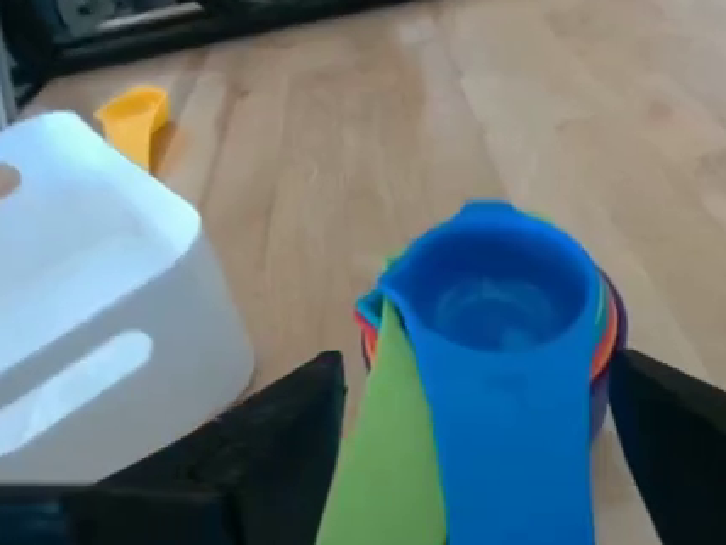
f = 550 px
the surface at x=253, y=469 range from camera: 0.06 m
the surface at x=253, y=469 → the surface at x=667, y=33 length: 0.48 m
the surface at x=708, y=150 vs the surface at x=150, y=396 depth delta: 0.08 m
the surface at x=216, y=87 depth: 0.53 m
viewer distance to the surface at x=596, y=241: 0.27 m
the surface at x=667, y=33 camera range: 0.42 m
